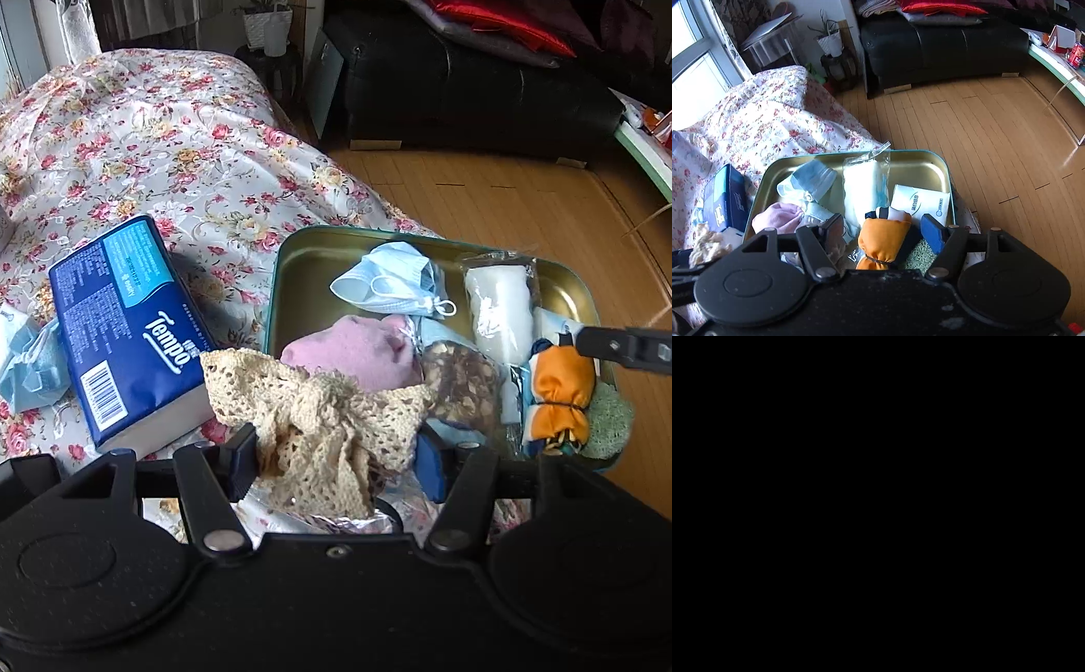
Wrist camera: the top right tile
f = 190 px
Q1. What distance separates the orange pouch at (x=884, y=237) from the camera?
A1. 0.182 m

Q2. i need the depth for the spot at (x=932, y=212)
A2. 0.225 m

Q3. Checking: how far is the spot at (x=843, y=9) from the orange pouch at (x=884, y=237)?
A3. 1.206 m

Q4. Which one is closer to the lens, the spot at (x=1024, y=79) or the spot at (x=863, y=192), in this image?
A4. The spot at (x=863, y=192)

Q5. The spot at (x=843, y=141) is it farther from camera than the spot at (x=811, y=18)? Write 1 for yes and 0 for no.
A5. 0

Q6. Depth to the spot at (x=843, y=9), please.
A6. 0.811 m

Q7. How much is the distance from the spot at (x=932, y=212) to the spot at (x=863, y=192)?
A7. 0.089 m

